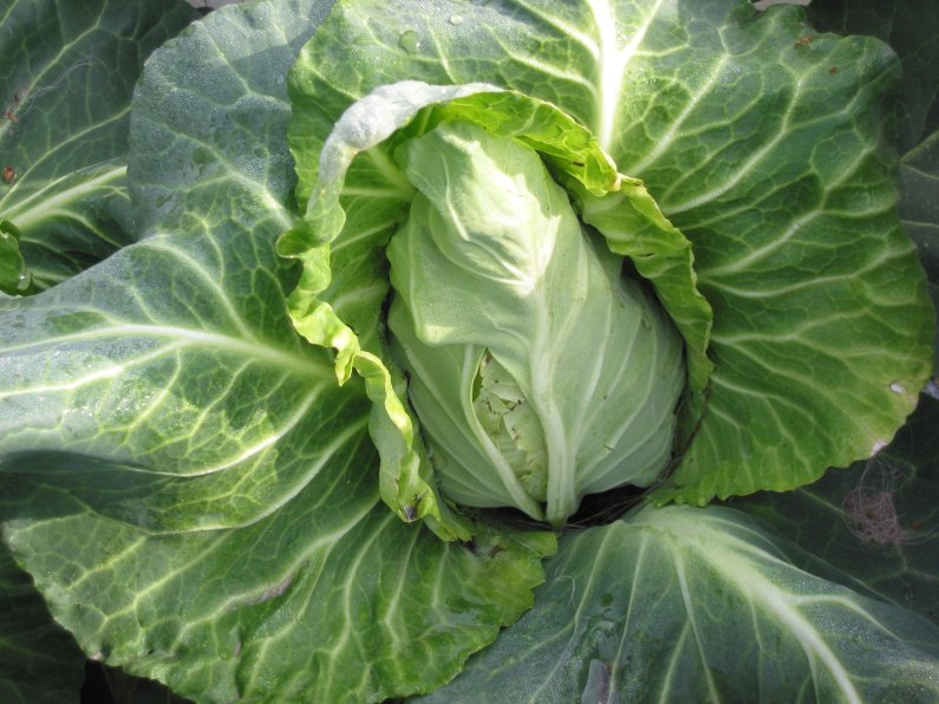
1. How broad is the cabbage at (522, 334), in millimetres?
114
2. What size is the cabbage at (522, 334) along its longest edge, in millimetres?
181
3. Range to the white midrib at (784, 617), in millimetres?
643
